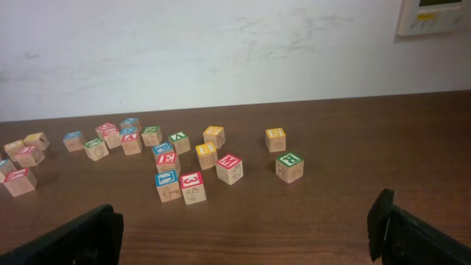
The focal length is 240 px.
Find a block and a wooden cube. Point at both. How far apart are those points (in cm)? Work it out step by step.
Block: at (290, 162), depth: about 34.7 cm
Wooden cube: at (193, 191), depth: about 33.0 cm
Offset in the image plane: about 14.3 cm
Depth offset = 34.7 - 33.0 = 1.7 cm
Total distance = sqrt(offset in the image plane^2 + depth offset^2) = sqrt(14.3^2 + 1.7^2) = 14.4 cm
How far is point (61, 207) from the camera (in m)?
0.355
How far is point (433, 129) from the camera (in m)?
0.446
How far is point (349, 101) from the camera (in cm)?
58.6
